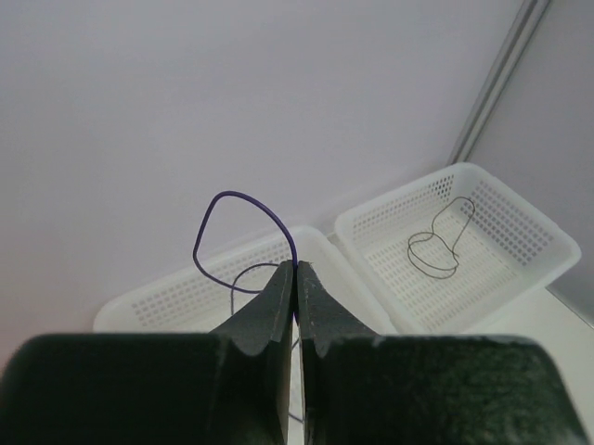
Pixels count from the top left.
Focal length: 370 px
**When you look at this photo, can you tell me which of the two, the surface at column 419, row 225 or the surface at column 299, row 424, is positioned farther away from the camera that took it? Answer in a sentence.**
Of the pair the surface at column 419, row 225 and the surface at column 299, row 424, the one farther out is the surface at column 419, row 225.

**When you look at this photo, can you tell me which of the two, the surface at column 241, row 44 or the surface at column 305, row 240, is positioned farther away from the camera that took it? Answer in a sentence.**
Of the pair the surface at column 241, row 44 and the surface at column 305, row 240, the one farther out is the surface at column 305, row 240.

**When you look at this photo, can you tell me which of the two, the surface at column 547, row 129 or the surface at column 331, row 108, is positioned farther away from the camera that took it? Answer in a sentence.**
Of the pair the surface at column 547, row 129 and the surface at column 331, row 108, the one farther out is the surface at column 547, row 129.

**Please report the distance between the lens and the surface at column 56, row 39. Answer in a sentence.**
Seen from the camera, the surface at column 56, row 39 lies at a depth of 26.6 centimeters.

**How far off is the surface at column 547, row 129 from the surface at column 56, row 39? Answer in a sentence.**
The actual distance between the surface at column 56, row 39 and the surface at column 547, row 129 is close to 71.2 centimeters.

